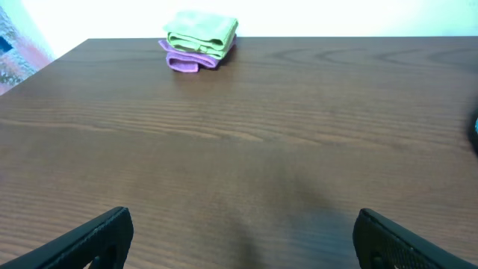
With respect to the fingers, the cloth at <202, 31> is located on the left.
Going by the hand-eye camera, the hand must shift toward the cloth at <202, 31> up.
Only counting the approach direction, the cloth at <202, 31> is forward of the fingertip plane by 42.4 cm.
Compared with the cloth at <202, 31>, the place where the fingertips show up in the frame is lower.
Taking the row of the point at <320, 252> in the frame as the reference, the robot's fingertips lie above it.
